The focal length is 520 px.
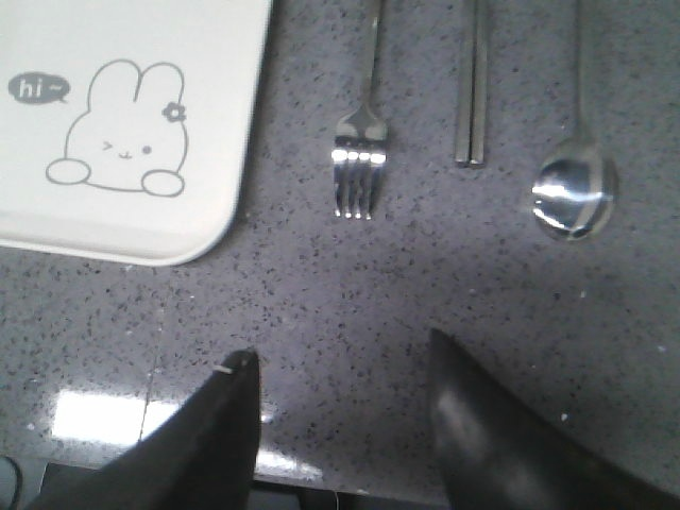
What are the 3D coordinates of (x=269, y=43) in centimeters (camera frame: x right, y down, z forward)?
(-3.5, -10.3, 27.1)

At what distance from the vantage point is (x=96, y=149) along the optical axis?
0.256m

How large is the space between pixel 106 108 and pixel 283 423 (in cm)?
17.4

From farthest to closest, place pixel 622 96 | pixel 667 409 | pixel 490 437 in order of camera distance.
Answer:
pixel 622 96 > pixel 667 409 > pixel 490 437

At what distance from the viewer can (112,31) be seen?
272 mm

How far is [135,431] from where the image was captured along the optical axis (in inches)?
8.99

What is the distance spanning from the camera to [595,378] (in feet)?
0.744

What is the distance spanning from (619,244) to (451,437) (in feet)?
0.603

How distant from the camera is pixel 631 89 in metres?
0.258

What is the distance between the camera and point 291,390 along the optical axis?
0.230 metres

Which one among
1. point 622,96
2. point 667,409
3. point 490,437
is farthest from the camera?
point 622,96

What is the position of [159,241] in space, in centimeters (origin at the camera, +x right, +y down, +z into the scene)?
(-8.2, 0.0, 24.4)

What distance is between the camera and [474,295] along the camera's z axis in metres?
0.237

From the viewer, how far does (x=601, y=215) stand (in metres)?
0.242

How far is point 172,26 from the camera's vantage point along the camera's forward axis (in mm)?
272

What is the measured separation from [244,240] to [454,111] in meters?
0.121

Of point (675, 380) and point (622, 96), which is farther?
point (622, 96)

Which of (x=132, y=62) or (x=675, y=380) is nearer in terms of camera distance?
(x=675, y=380)

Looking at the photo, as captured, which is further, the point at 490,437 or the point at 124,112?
the point at 124,112

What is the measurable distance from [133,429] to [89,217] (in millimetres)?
99

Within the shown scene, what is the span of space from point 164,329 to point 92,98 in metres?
0.122

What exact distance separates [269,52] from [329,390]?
170 mm

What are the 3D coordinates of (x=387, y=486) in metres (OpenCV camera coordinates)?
(0.021, 0.102, 0.220)
